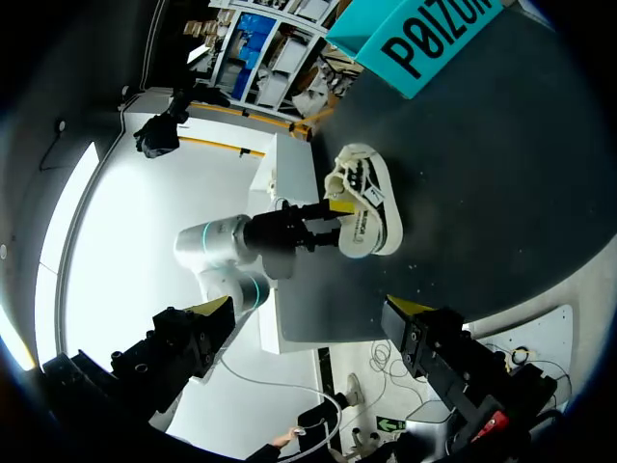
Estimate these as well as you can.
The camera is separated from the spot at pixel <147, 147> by 110cm.
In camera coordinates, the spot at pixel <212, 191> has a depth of 176cm.
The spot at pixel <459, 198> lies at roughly 24cm from the camera.
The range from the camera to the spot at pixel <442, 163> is 27cm.
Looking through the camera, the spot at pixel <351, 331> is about 41cm away.
